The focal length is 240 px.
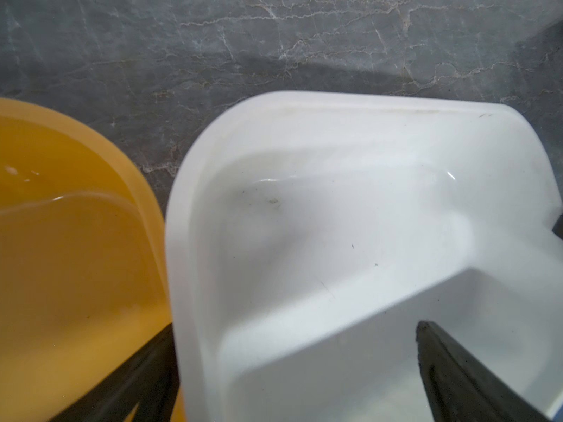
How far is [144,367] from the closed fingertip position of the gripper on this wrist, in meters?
0.053

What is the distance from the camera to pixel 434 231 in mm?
193

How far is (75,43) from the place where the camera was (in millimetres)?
146

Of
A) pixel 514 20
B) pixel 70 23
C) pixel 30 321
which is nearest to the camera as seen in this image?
pixel 30 321

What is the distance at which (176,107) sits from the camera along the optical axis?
0.156 metres

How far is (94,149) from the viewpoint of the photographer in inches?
3.43

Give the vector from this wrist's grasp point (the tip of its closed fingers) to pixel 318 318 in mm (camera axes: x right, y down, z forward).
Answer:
(19, 20, 64)

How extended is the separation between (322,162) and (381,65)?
115mm

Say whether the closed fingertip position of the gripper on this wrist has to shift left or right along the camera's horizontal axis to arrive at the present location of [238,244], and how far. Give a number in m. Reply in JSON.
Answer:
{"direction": "left", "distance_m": 0.033}

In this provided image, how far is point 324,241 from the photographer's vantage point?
0.165m

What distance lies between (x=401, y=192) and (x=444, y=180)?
0.052 m

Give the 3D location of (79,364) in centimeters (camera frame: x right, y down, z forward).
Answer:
(-10.1, 7.2, 12.7)

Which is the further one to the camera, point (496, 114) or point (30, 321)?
point (496, 114)

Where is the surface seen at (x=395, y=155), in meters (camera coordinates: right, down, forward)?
(0.094, -0.043, 0.187)

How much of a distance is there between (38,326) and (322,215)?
0.161m

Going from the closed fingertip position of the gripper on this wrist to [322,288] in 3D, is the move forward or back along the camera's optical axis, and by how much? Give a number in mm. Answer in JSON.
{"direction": "forward", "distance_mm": 66}

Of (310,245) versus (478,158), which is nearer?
(310,245)

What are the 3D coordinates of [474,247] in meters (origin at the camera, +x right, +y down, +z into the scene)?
(0.172, 0.030, 0.200)

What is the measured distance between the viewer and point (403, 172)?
7.50 inches

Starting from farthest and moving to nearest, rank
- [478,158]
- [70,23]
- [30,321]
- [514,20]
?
1. [514,20]
2. [478,158]
3. [70,23]
4. [30,321]

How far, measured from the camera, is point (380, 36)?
0.680ft

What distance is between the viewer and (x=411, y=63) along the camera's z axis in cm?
21.3

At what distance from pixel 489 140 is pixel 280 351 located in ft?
0.706

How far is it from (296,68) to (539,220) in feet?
0.717

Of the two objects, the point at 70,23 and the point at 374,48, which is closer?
the point at 70,23

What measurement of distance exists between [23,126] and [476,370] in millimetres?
155

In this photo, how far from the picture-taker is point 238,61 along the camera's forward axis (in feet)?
0.558
